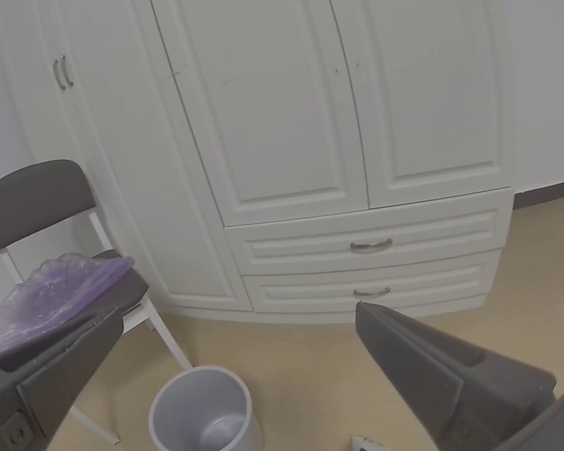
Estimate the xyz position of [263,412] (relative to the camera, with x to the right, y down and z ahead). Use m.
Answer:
(-0.033, 0.542, 0.660)

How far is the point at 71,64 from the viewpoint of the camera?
0.50 metres

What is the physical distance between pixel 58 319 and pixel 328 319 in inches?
31.27

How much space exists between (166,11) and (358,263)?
0.83m

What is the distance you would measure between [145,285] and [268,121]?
499mm

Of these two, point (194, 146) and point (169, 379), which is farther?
point (169, 379)

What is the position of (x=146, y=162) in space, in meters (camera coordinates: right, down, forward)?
(-0.392, -0.178, 0.652)

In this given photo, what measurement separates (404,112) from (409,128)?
0.04m

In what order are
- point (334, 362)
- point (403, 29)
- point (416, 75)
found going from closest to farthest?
point (403, 29), point (416, 75), point (334, 362)

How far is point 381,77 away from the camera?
18.57 inches

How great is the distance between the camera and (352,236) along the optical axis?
676mm

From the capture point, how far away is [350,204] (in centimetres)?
63.5

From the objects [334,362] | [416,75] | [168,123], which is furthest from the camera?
[334,362]

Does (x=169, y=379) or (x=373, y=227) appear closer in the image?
(x=373, y=227)

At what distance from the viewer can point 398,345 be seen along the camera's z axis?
0.261ft

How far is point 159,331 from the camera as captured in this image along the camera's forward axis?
0.62m

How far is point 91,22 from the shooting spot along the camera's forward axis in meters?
0.43

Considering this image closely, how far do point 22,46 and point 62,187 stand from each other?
1.956 ft

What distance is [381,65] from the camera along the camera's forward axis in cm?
45.9

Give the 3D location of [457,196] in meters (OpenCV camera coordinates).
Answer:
(0.440, -0.056, 0.584)

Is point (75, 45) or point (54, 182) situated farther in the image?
point (54, 182)

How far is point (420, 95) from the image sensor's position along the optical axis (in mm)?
478

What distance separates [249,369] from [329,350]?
0.26 meters
